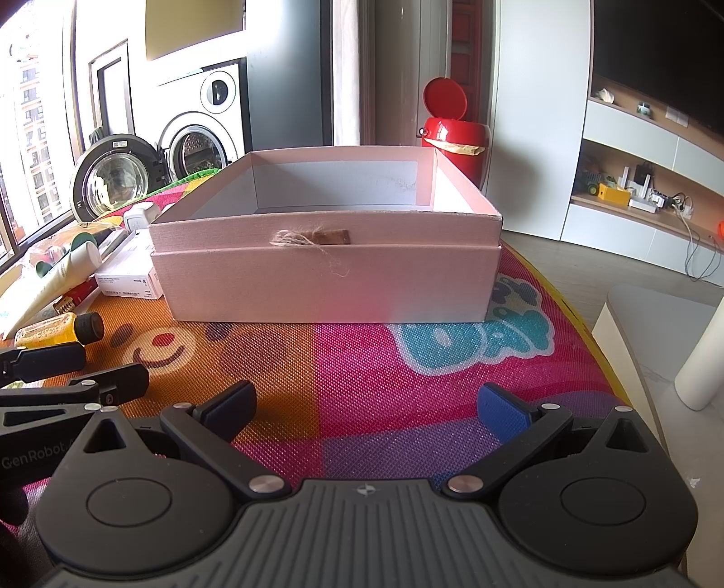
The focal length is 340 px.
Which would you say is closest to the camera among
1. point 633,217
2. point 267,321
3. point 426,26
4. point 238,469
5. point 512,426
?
point 238,469

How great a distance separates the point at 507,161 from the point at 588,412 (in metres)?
1.54

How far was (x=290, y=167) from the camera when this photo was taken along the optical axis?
1.042ft

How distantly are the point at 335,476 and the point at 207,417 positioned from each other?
59 mm

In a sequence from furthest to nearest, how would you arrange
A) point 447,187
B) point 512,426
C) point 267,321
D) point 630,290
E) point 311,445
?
1. point 630,290
2. point 447,187
3. point 267,321
4. point 311,445
5. point 512,426

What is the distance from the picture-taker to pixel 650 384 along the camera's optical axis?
299mm

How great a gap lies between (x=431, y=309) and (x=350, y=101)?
1.09m

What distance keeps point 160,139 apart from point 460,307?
1681mm

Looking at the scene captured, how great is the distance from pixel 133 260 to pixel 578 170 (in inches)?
74.61

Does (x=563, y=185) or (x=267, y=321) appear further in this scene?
(x=563, y=185)

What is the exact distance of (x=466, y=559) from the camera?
3.8 centimetres

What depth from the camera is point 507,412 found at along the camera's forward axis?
0.340ft

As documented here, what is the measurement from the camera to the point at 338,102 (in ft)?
3.37

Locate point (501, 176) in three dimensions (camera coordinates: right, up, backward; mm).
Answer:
(641, 617, -1435)

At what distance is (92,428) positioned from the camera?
61 millimetres

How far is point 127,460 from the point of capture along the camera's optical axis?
5.2 cm

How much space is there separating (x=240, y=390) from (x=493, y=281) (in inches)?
5.46

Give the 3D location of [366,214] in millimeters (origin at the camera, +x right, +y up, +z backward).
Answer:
(0, 43, -155)

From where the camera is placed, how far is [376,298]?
0.18 m

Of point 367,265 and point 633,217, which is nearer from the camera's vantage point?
point 367,265

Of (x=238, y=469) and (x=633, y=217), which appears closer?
(x=238, y=469)

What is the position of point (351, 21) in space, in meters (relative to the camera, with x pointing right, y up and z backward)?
(-0.053, 0.951, -0.826)

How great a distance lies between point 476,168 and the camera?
1.08m
